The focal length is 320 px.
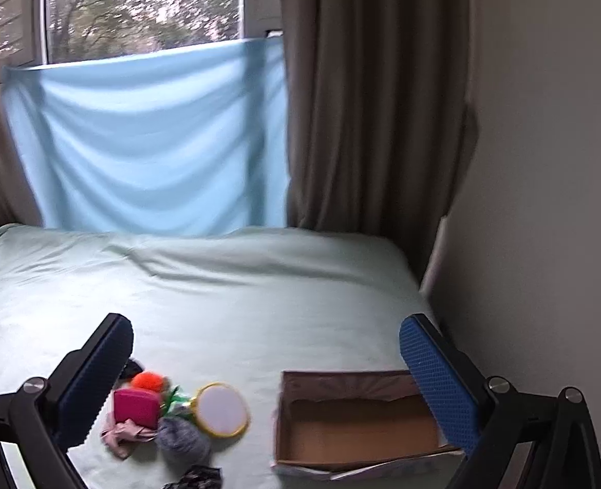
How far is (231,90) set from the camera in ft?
2.96

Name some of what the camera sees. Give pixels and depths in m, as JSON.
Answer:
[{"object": "open cardboard box", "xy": [359, 429], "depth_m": 0.484}, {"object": "pale green bed", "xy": [213, 288], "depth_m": 0.766}]

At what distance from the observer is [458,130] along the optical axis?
29.02 inches

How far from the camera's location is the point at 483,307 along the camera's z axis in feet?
2.33

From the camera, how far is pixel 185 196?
1087mm

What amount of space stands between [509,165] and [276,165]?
0.74 meters

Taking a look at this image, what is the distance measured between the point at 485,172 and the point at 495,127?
12.1 cm

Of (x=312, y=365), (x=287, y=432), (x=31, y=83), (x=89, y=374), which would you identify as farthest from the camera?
(x=31, y=83)

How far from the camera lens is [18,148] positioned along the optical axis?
34.72 inches

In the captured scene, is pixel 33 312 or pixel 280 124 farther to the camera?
pixel 280 124

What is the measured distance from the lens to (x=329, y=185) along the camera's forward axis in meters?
0.88

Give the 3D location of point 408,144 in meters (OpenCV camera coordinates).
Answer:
(0.317, -0.283, 0.849)

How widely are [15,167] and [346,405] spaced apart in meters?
1.42

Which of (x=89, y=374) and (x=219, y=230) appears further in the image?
(x=219, y=230)

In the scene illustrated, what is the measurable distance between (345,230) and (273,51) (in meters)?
0.61

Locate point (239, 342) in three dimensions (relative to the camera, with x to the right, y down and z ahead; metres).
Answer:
(-0.126, 0.209, 0.644)

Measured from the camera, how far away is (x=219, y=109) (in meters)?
0.94

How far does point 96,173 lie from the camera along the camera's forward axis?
3.246ft
